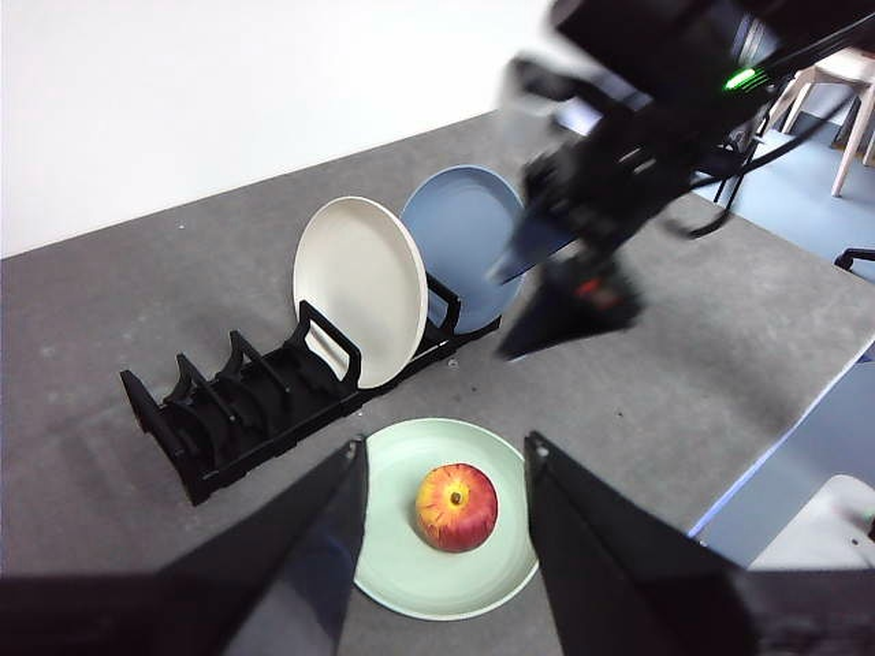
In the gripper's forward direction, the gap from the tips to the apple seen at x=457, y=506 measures 31.5 centimetres.
